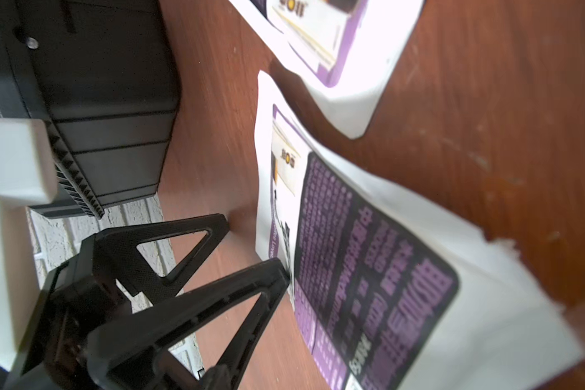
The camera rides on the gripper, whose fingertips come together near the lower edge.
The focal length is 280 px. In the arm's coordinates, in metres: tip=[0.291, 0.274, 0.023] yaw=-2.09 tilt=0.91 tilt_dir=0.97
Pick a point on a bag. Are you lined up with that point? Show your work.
Bag: pixel (422, 270)
Spot straight below the gripper: (342, 363)
Gap right in the image ≈ 0.022 m
Gap up in the image ≈ 0.046 m
Image right, in the arm's axes = (cos(yaw), sin(yaw)) = (cos(-2.09), sin(-2.09)) = (-0.496, -0.868)
Image up, in the arm's axes = (-sin(yaw), cos(yaw)) = (0.868, -0.496)
Move = gap right × image right + gap up × image up = 0.022 × (-0.496, -0.868) + 0.046 × (0.868, -0.496) = (0.029, -0.042) m
Goal = tip + move = (0.291, 0.274) + (0.029, -0.042) = (0.320, 0.232) m
Length of the move = √(0.029² + (-0.042)²) = 0.051 m
Lined up (within 0.02 m)? 0.051 ≥ 0.02, so no
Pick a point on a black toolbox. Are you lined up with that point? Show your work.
Black toolbox: pixel (52, 49)
Spot straight below the gripper: (342, 363)
Gap right in the image ≈ -0.222 m
Gap up in the image ≈ 0.110 m
Image right, in the arm's axes = (cos(yaw), sin(yaw)) = (cos(-2.09), sin(-2.09)) = (-0.496, -0.868)
Image up, in the arm's axes = (-sin(yaw), cos(yaw)) = (0.868, -0.496)
Move = gap right × image right + gap up × image up = -0.222 × (-0.496, -0.868) + 0.110 × (0.868, -0.496) = (0.206, 0.138) m
Goal = tip + move = (0.291, 0.274) + (0.206, 0.138) = (0.497, 0.412) m
Length of the move = √(0.206² + 0.138²) = 0.248 m
Lined up (within 0.02 m)? 0.248 ≥ 0.02, so no
